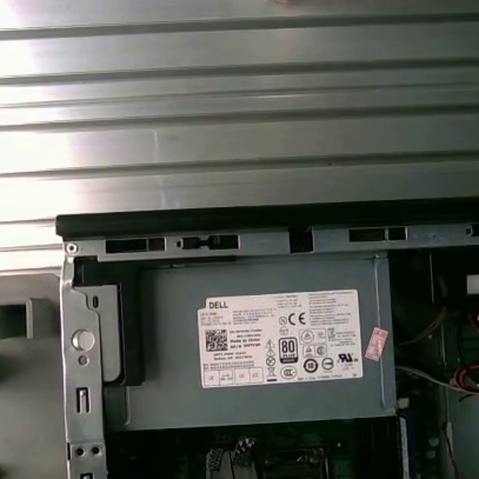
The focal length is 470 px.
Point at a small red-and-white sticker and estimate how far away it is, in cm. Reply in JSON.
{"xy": [376, 346], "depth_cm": 22.1}
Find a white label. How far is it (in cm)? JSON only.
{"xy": [294, 336], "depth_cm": 22.0}
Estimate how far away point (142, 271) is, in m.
0.218
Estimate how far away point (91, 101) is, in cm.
38.0
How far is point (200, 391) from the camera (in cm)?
21.8
